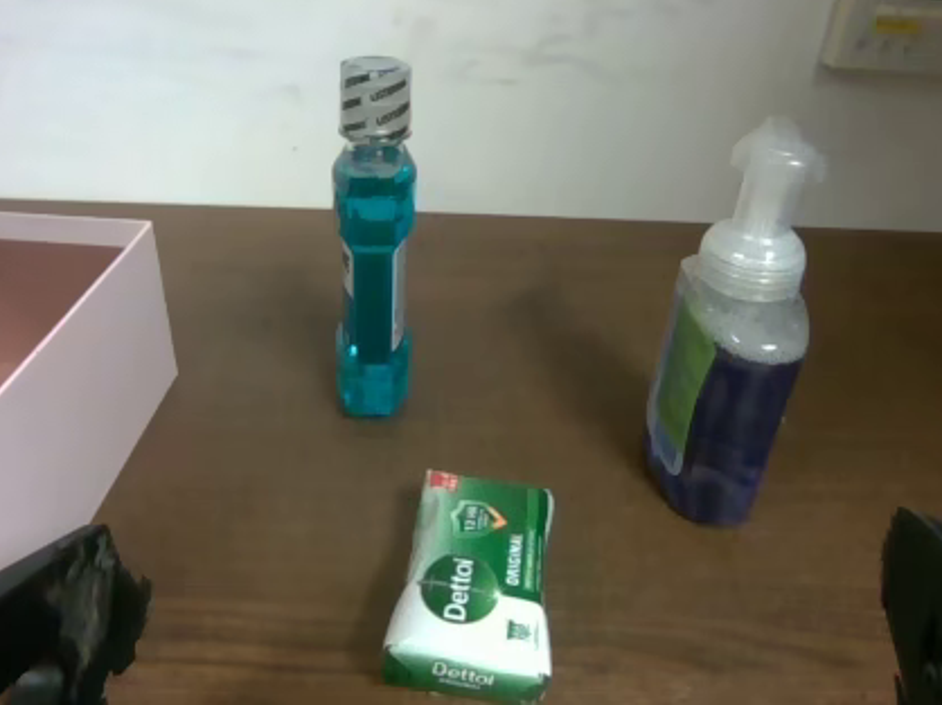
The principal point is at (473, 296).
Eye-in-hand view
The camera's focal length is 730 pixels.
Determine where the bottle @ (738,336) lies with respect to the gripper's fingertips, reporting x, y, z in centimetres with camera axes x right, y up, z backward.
(10.7, 1.9, -20.0)
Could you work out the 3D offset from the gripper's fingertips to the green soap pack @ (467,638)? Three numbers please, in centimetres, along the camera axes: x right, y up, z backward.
(-0.2, -7.9, -14.8)
